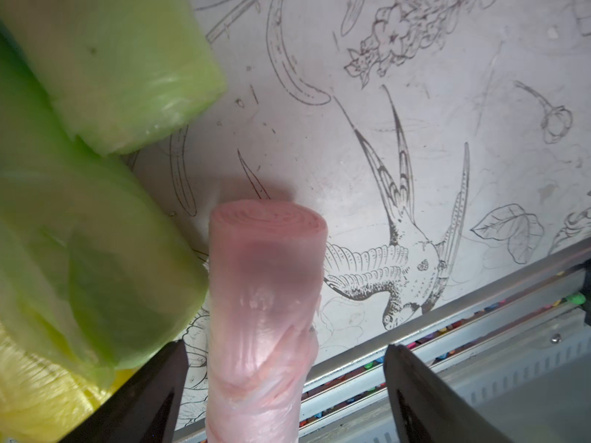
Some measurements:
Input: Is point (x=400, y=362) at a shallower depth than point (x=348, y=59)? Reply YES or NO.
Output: YES
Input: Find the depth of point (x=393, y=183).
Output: about 14.6 centimeters
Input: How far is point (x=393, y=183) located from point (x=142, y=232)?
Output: about 12.9 centimeters
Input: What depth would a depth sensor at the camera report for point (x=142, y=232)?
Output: about 9.4 centimeters
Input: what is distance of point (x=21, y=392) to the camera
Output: about 9.4 centimeters
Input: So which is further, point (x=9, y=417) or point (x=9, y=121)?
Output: point (x=9, y=417)
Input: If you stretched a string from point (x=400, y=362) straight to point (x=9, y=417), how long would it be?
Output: about 15.4 centimeters
